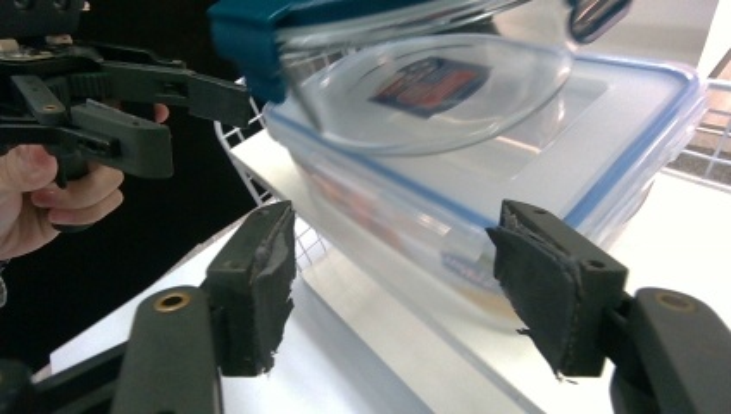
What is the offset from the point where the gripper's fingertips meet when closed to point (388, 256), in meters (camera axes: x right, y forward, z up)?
(0.004, 0.095, -0.021)

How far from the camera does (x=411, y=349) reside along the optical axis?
36.4 centimetres

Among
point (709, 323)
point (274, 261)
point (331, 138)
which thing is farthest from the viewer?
point (331, 138)

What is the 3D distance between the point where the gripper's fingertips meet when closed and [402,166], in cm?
5.1

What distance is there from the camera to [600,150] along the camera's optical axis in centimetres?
13.4

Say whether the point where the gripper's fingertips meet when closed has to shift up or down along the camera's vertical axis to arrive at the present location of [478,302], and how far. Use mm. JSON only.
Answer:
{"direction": "down", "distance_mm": 37}

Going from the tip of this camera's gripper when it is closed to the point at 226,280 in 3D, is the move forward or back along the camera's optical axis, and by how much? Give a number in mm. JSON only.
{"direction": "back", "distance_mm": 39}

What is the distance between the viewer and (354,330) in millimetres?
407

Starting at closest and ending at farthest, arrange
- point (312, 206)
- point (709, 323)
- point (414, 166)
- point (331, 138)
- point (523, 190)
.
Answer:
1. point (709, 323)
2. point (523, 190)
3. point (414, 166)
4. point (331, 138)
5. point (312, 206)

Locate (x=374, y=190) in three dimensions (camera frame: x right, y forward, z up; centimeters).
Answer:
(0.4, 16.1, 0.7)

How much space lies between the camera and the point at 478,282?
151 millimetres

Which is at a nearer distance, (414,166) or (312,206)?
(414,166)

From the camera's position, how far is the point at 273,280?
3.24 inches

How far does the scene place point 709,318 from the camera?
63mm

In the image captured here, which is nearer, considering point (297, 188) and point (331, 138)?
point (331, 138)

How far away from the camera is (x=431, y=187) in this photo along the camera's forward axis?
0.475ft

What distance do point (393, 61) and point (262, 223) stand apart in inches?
6.30

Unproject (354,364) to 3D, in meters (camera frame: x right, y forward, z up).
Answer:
(-0.011, 0.382, -0.162)

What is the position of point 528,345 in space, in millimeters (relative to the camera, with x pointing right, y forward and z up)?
(68, 155, -58)

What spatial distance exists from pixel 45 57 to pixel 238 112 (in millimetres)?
98

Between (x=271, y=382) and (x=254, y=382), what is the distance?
0.020m

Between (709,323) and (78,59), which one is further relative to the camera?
(78,59)

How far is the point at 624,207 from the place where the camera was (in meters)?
0.127

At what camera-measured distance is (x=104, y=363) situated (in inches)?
2.55

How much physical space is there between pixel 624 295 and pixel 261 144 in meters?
0.322

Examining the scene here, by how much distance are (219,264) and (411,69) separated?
16.8 centimetres

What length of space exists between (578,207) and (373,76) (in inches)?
5.36
